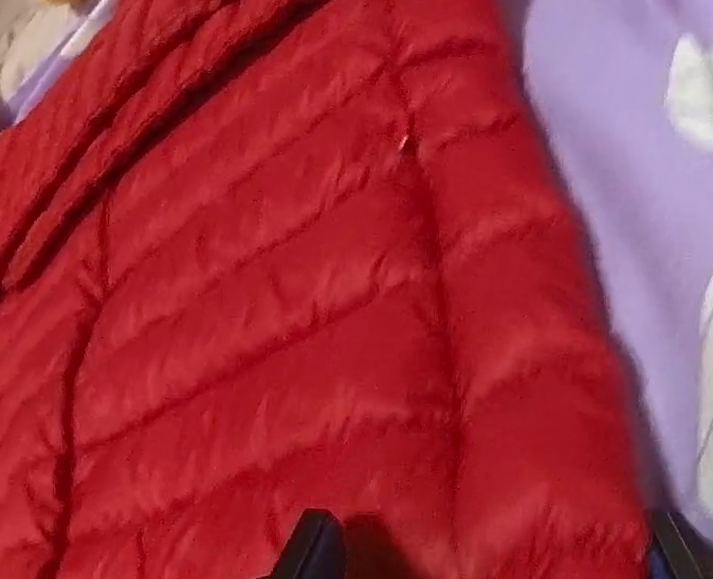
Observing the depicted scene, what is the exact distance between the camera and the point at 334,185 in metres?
0.171

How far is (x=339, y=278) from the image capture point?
156mm

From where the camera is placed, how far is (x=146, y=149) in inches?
10.51

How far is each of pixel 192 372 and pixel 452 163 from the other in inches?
3.64

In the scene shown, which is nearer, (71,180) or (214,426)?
(214,426)

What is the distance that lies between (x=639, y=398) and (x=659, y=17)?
0.303 ft

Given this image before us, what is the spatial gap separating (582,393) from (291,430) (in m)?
0.067

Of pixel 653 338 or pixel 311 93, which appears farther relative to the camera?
pixel 311 93

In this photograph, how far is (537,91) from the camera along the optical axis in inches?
6.28

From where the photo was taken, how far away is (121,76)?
0.288 meters

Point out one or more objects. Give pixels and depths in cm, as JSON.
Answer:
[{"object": "jacket", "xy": [304, 310], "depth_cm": 16.0}]

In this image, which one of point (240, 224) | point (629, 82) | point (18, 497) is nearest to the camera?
point (629, 82)

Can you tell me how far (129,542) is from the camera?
0.166 metres

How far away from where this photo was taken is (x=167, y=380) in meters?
0.188

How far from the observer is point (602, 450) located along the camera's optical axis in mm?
100

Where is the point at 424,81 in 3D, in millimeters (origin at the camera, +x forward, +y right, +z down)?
(167, 16, -55)

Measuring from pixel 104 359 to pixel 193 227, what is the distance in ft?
0.186

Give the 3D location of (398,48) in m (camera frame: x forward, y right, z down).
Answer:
(0.177, 0.010, -0.069)
